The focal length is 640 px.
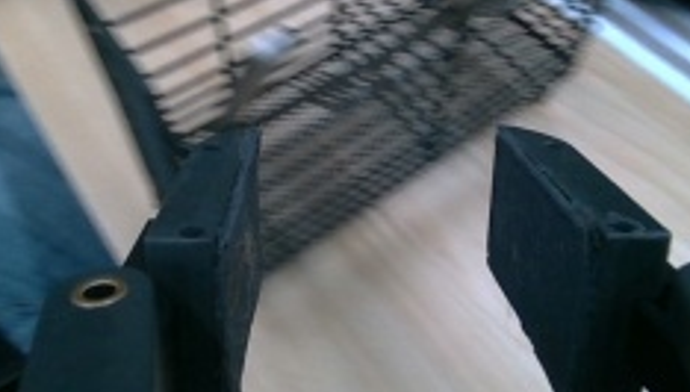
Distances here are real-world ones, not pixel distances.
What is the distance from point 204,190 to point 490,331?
219 mm

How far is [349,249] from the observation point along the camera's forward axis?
0.296 meters

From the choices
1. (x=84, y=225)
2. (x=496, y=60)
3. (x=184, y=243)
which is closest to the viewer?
(x=184, y=243)

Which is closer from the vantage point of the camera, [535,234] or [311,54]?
[535,234]

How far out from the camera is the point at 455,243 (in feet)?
0.979

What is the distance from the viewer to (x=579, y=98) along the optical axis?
0.341 m

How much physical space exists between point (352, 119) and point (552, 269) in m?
0.258

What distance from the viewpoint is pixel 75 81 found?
1.122 ft

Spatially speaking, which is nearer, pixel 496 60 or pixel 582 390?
pixel 582 390

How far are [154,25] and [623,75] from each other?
10.52 inches

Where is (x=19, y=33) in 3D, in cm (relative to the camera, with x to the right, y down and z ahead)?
(-19.1, -9.5, 36.0)

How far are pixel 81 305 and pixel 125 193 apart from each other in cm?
25.4

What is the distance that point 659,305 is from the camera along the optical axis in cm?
7.2

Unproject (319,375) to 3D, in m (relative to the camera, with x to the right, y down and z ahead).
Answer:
(-0.010, 0.072, 0.268)

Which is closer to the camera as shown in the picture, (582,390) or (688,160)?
(582,390)

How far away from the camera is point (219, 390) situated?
0.252 ft

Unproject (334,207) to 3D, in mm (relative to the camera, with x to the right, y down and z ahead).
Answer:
(-5, 5, 306)

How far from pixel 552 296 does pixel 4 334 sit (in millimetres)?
341

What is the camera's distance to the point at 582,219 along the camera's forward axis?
0.074 meters

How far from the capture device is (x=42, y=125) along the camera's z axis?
1.077 ft

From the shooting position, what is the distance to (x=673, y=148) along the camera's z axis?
32.6cm

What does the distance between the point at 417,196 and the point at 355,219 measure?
0.106 ft

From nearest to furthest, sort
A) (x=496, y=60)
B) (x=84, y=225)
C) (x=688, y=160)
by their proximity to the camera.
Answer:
(x=688, y=160), (x=496, y=60), (x=84, y=225)
